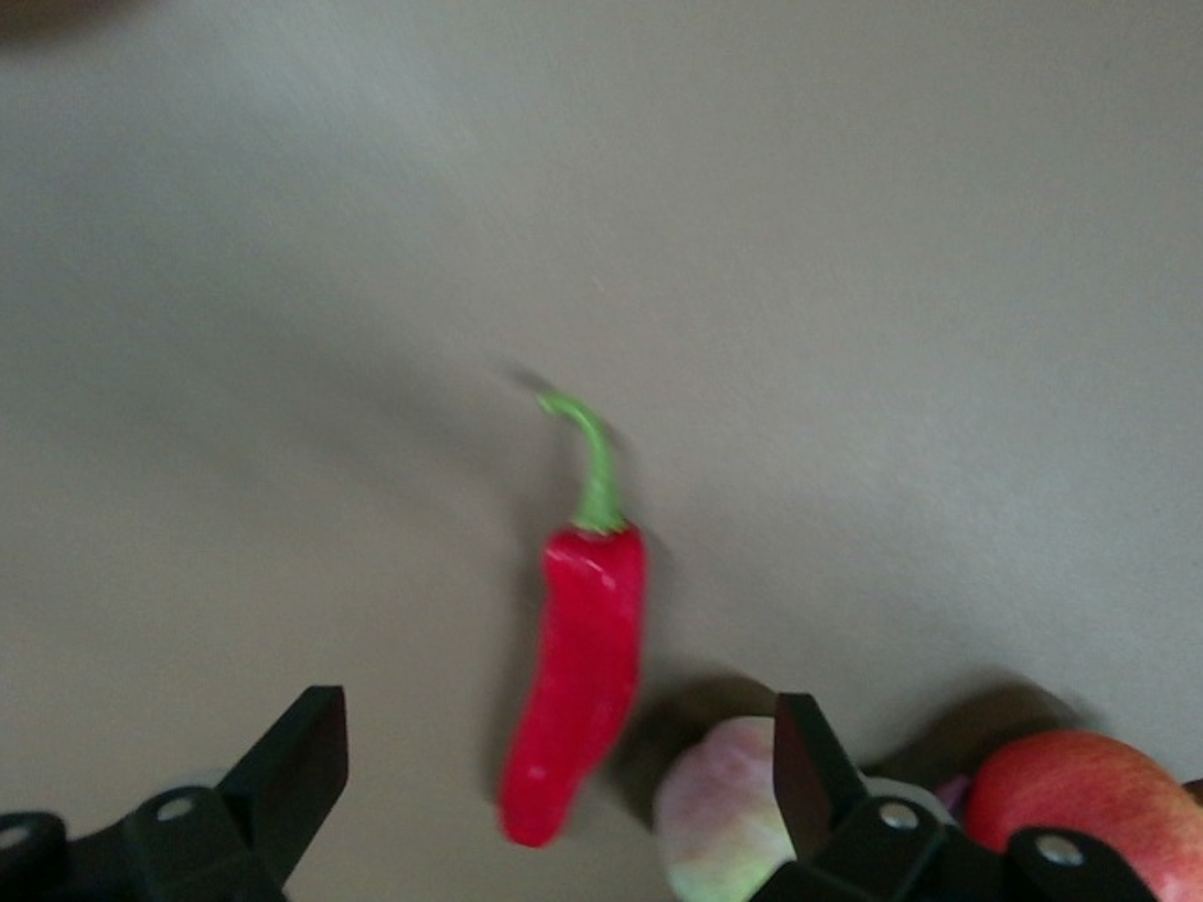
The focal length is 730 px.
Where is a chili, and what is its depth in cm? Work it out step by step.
Position in the image: (581, 686)
Opposite edges: (557, 834), (601, 419)
Span in the image = √((601 - 557)² + (834 - 419)²) = 417 px
Physical span ≈ 15.4 cm
Depth = focal length × physical span / span in the image = 730 × 15.4 / 417 = 27.0 cm
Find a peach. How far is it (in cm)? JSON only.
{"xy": [722, 829], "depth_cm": 23.2}
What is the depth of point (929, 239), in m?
0.255
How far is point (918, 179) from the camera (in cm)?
25.2
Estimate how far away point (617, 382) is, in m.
0.264
